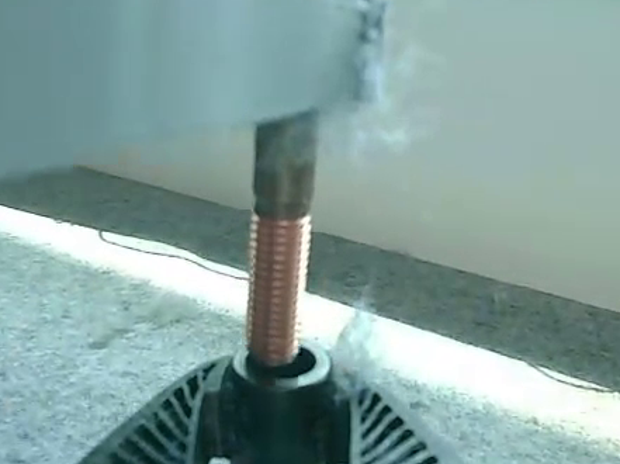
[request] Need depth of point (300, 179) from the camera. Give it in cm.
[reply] ~10.4 cm.
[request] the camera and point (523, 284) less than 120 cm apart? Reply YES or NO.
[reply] YES.
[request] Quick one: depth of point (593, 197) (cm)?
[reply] ~44.0 cm.
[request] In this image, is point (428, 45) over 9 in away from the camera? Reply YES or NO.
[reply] YES.
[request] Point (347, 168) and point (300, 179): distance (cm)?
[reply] ~42.5 cm.
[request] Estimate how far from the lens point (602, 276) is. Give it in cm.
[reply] ~45.3 cm.
